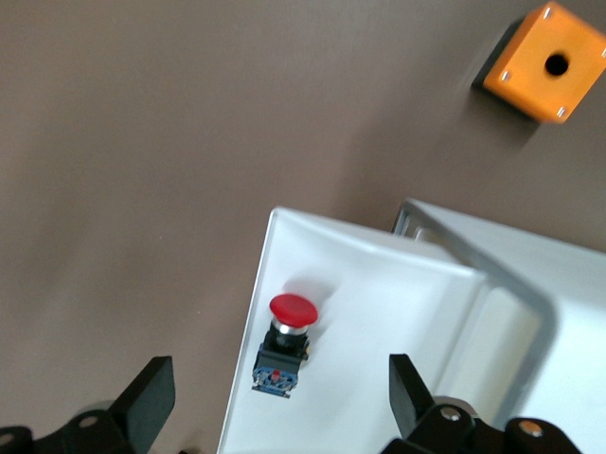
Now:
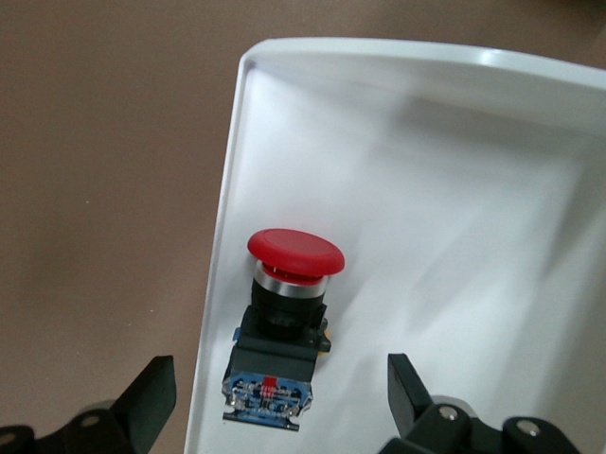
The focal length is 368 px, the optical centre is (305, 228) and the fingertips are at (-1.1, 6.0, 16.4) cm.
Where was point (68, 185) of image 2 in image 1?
[148, 225]
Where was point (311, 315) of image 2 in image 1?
[299, 342]
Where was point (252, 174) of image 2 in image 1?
[274, 266]
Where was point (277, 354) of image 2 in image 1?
[280, 360]
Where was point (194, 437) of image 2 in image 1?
[234, 397]
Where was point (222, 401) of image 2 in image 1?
[251, 380]
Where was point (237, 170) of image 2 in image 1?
[266, 263]
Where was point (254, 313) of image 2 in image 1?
[271, 338]
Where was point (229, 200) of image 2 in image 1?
[261, 277]
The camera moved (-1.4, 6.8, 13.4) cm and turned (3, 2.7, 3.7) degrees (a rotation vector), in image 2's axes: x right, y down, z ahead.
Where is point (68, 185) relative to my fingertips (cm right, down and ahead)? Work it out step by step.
In image 1: (148, 225)
Lens distortion: small
Without the rotation = (148, 225) rotated by (-3, -2.7, -3.7) degrees = (128, 255)
Shift in y = 255 - 185 = 70 px
Pixels from centre = 255 - 228 = 27 px
Depth = (focal length · move down - pixels from centre · move ahead) / shift = (368 · 6.8 - 27 · 13.4) / 70 = (2502.4 - 361.8) / 70 = 2140.6 / 70 = 30.6 cm
Right of the camera ≈ -19.9 cm
Down from the camera ≈ -3.6 cm
Offset = (right, down, depth) - fingertips = (-19.9, -3.6, 30.6) - (-1.1, 6.0, 16.4) = (-18.8, -9.6, 14.2) cm
Between the fingers? no
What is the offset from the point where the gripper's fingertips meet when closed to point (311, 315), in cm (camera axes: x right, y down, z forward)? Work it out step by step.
In image 1: (299, 342)
Lens distortion: small
Without the rotation = (299, 342) rotated by (-3, -2.7, -3.7) degrees = (290, 364)
Shift in y = 364 - 315 = 49 px
Pixels from centre = 364 - 228 = 136 px
Depth = (focal length · move down - pixels from centre · move ahead) / shift = (368 · 6.8 - 136 · 13.4) / 49 = (2502.4 - 1822.4) / 49 = 680 / 49 = 13.9 cm
Right of the camera = (x - centre x) · depth / focal length = (311 - 305) · 13.9 / 368 = 0.2 cm
Down from the camera = (y - centre y) · depth / focal length = (315 - 228) · 13.9 / 368 = 3.3 cm
Offset = (right, down, depth) - fingertips = (0.2, 3.3, 13.9) - (-1.1, 6.0, 16.4) = (1.3, -2.7, -2.5) cm
Between the fingers? no
